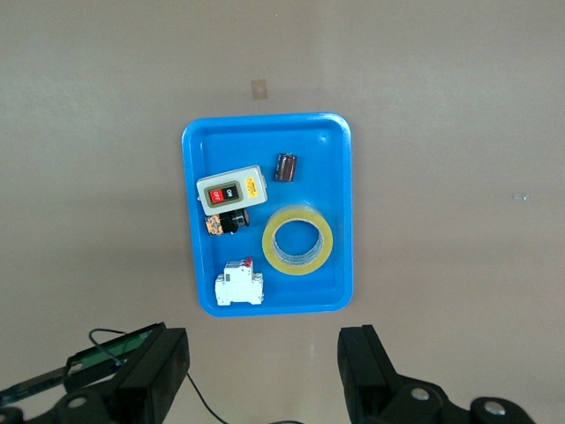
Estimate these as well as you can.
Looking from the camera, how much further away is point x=149, y=274 than point x=201, y=200, in m? 0.082
How far does the blue tray at x=190, y=169 sit from point x=295, y=56, in m? 0.241
How far away does the blue tray at x=190, y=169 sit from the point where this was shot, in m? 0.536
Camera-to-point x=342, y=191 range, in m? 0.553
How far is point x=172, y=88 from me, looking through this camera, in m? 0.540
